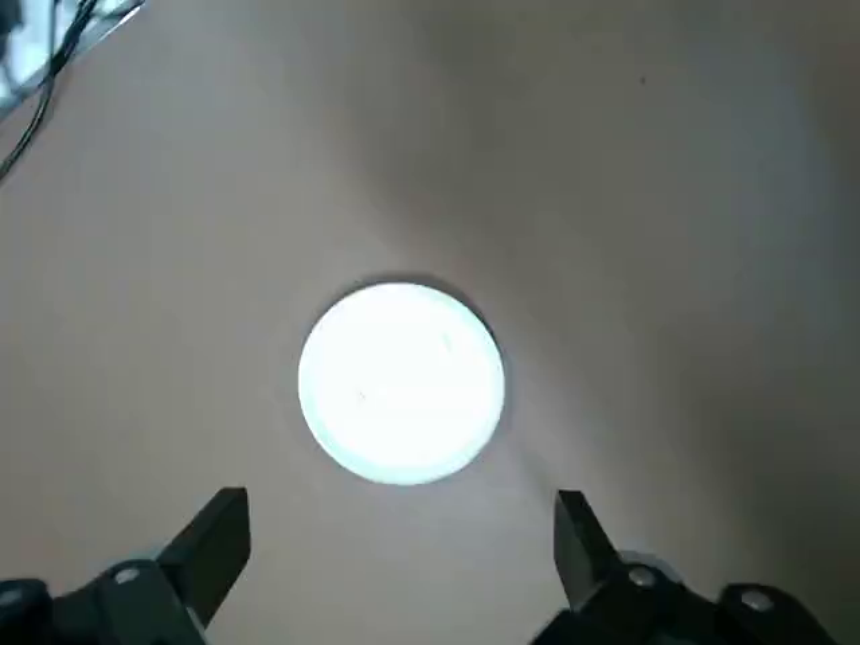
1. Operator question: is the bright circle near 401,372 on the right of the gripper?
no
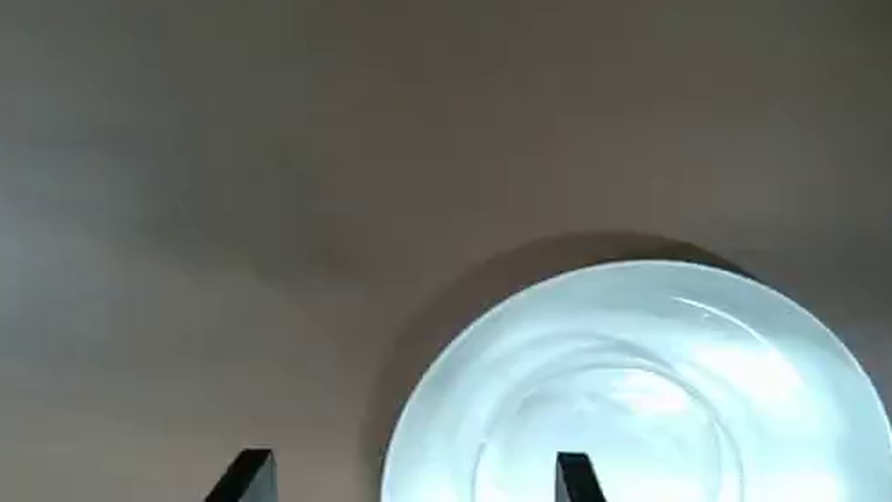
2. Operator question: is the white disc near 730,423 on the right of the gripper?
yes
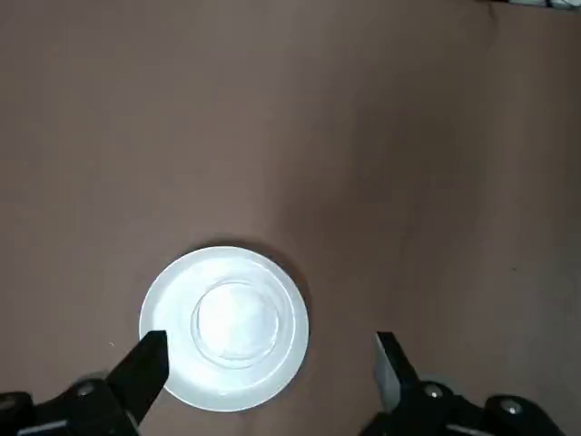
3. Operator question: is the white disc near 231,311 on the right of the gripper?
no
